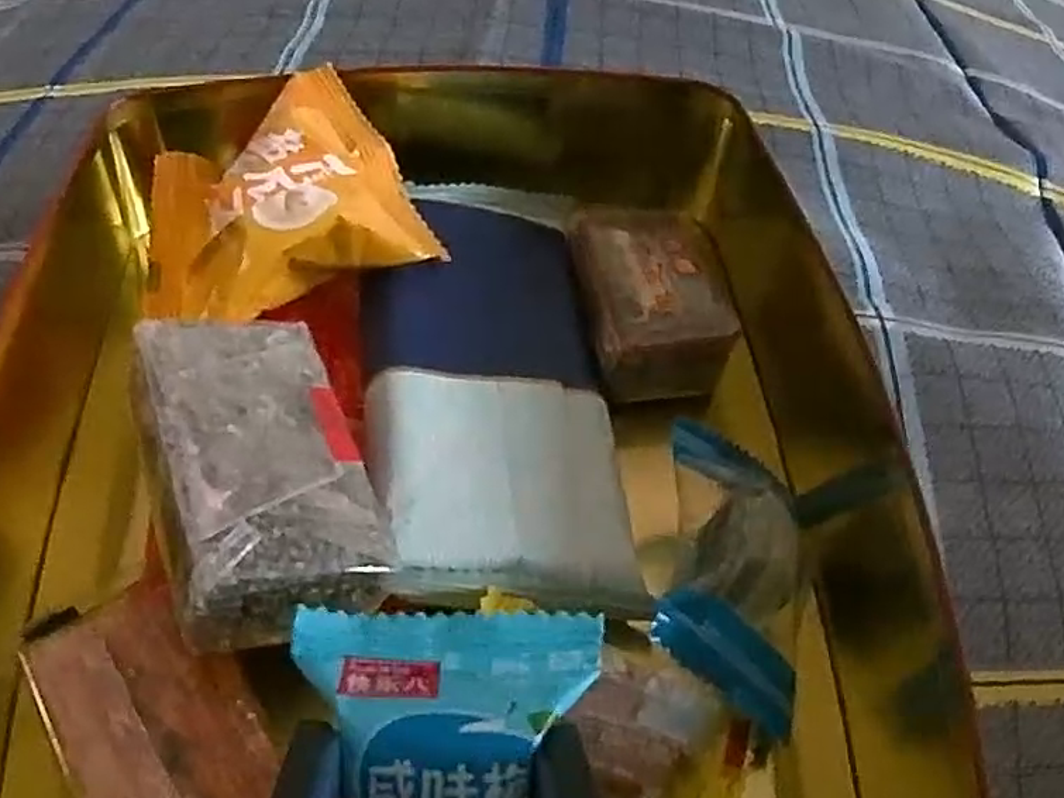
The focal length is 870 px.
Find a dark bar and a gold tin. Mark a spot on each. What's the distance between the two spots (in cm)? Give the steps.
Dark bar: pixel (245, 461), depth: about 14.8 cm
Gold tin: pixel (851, 334), depth: about 15.9 cm
Gap in the image plane: about 12.1 cm
Depth gap = 15.9 - 14.8 = 1.1 cm
Distance = sqrt(gap in the image plane^2 + depth gap^2) = sqrt(12.1^2 + 1.1^2) = 12.1 cm
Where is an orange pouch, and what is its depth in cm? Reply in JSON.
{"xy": [295, 193], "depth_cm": 18.2}
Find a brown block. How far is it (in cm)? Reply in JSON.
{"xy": [654, 306], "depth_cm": 19.6}
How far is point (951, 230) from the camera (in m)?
0.25
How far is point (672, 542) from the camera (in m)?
0.19
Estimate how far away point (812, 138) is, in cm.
28.1
